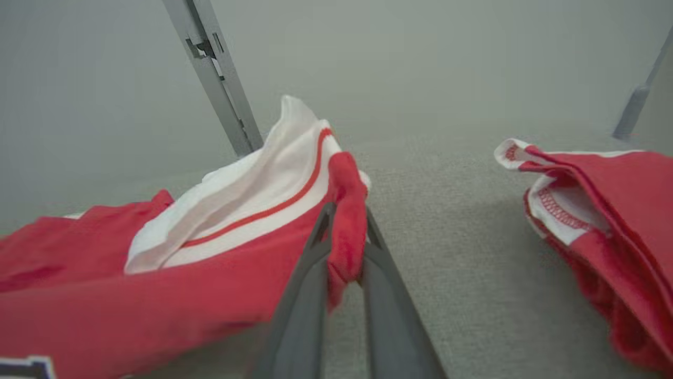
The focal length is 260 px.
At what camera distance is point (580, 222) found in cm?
12.0

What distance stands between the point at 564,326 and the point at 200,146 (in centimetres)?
68.7

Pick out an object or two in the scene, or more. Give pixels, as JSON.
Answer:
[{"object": "garment", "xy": [157, 273]}]

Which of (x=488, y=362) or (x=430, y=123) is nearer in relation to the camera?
(x=488, y=362)

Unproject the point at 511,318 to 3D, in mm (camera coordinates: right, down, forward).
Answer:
(97, 72, 138)

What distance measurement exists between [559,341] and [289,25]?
0.558 m

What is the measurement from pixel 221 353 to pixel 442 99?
23.62 inches

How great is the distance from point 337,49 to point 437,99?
0.797ft

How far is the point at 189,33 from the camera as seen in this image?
0.483 m

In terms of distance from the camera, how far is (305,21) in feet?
1.571

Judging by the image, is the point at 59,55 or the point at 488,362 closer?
the point at 488,362

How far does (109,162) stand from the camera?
25.02 inches

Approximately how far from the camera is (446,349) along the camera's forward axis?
0.433 ft

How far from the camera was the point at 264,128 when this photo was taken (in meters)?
0.607

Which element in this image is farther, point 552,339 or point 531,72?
point 531,72

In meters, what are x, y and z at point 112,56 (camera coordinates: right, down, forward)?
(-0.442, -0.259, 0.497)

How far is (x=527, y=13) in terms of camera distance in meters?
0.476

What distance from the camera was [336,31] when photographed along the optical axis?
490 millimetres
